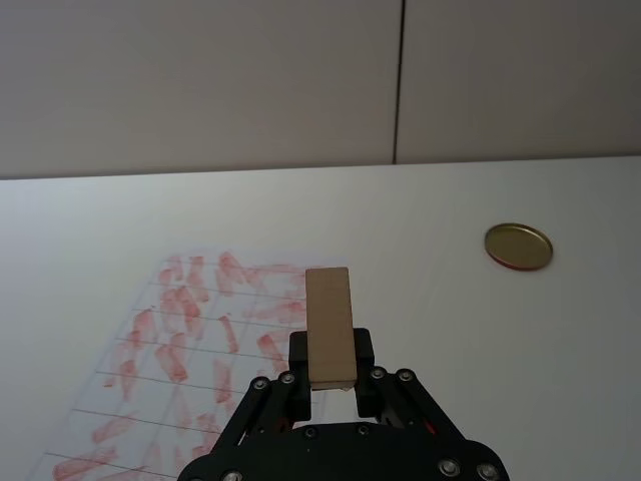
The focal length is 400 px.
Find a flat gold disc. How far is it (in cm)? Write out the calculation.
Location: (518, 246)
Edges: (485, 247), (552, 247)
Size in the image = 552 - 485 = 67 px
True size ≈ 6.4 cm
Depth = focal length × true size / size in the image = 400 × 6.4 / 67 = 38.2 cm
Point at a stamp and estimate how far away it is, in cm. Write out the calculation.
Location: (331, 327)
Edges: (326, 267), (333, 388)
Size in the image = √((333 - 326)² + (388 - 267)²) = 121 px
True size ≈ 4.9 cm
Depth = focal length × true size / size in the image = 400 × 4.9 / 121 = 16.2 cm
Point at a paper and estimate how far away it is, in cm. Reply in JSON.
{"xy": [200, 331], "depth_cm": 35.5}
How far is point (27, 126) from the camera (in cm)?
51.2
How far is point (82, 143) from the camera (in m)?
0.527
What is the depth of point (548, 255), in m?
0.384
